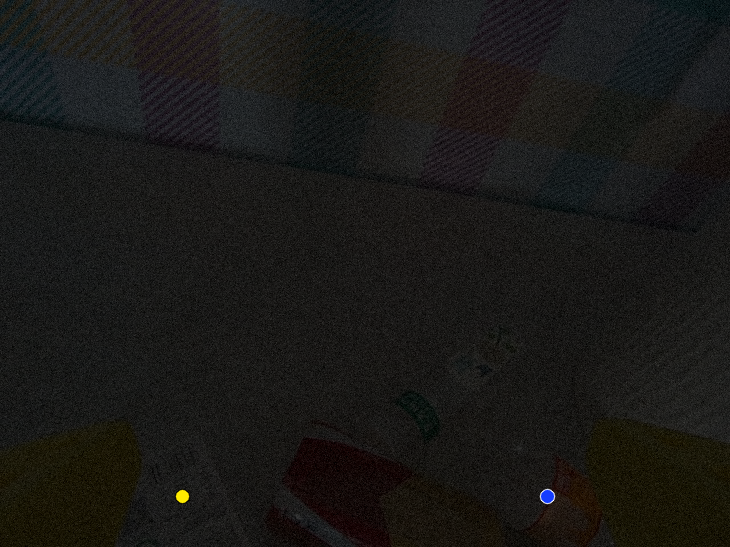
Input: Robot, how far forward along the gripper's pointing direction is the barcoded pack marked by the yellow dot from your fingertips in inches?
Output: approx. 4.2 in
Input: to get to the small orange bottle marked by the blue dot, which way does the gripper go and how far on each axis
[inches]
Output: right 5.0 in, down 7.6 in and forward 5.3 in
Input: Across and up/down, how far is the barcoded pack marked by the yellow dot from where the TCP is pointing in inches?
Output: left 4.0 in and down 6.0 in
